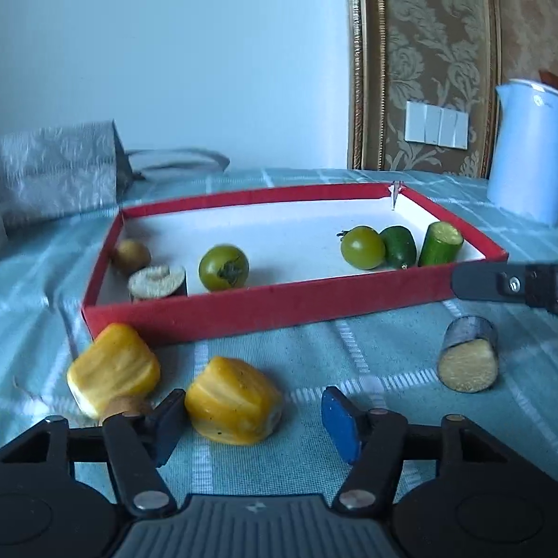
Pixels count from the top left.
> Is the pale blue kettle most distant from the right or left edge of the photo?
left
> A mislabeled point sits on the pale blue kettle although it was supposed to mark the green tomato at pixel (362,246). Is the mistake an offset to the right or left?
right
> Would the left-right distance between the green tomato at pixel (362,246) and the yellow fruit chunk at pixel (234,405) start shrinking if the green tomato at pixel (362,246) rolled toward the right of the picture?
no
